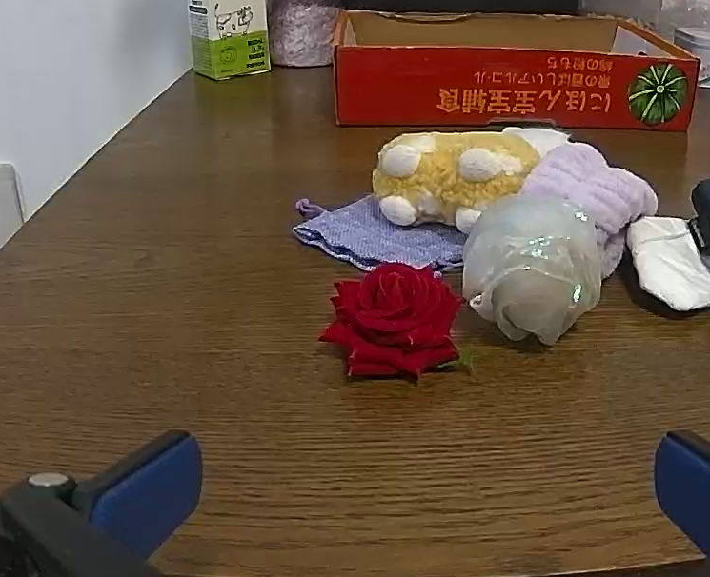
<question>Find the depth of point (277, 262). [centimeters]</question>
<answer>39.6 cm</answer>
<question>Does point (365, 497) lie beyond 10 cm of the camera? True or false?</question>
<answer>true</answer>
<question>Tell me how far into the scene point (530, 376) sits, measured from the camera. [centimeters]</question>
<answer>29.9 cm</answer>
